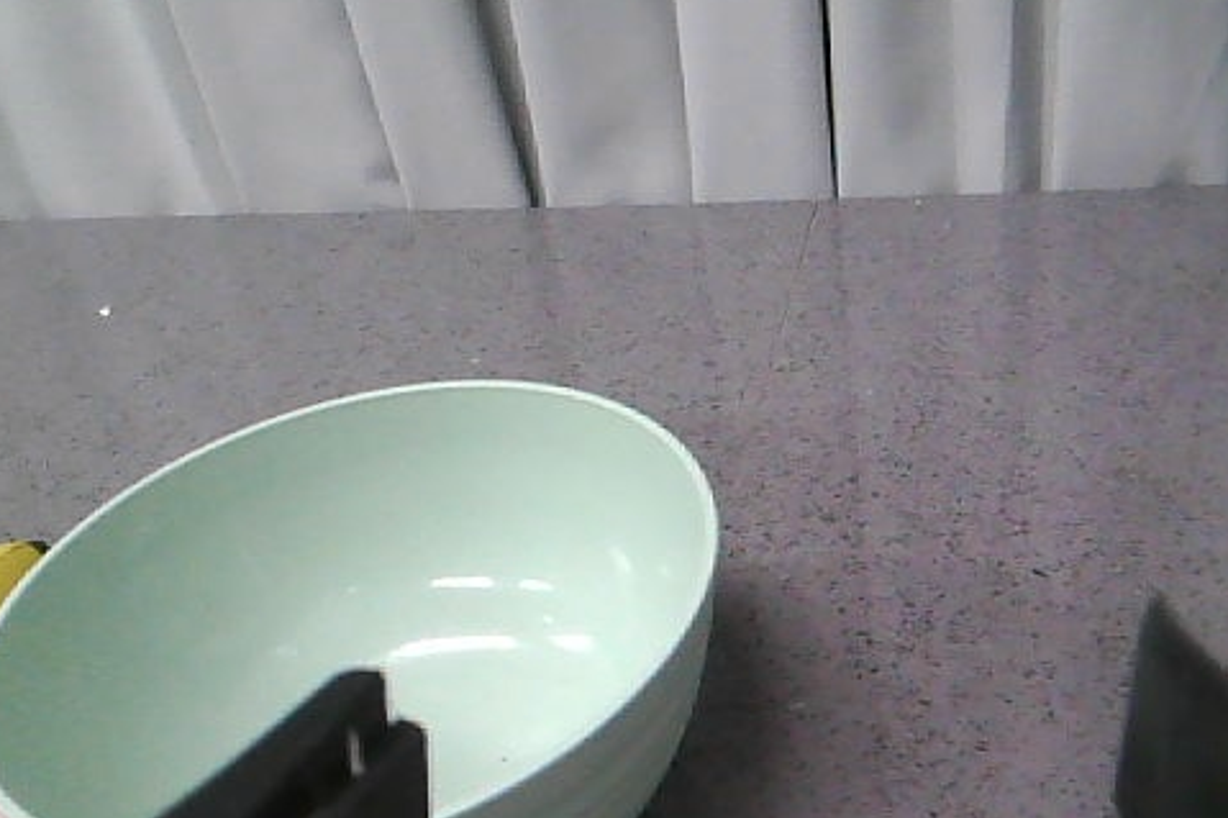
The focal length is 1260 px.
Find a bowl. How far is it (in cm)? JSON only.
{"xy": [501, 547], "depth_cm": 44.3}
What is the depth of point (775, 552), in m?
0.493
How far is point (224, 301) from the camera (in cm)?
74.2
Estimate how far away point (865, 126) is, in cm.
76.0
